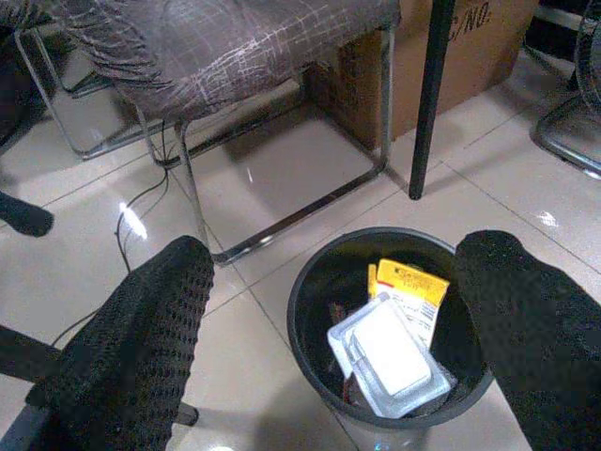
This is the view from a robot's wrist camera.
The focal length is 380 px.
**Camera-to-spot at pixel 567,241 range?**
0.789 m.

**Camera-to-spot at pixel 536,53 range?**
1.159 m.

**Camera-to-spot at pixel 530,127 range?**
0.985 m.

**Camera-to-spot at pixel 165,147 range?**
1.114 m.

**Camera-to-spot at pixel 191,279 range?**
0.089 m.

**Camera-to-spot at pixel 276,190 range?**
0.971 m.

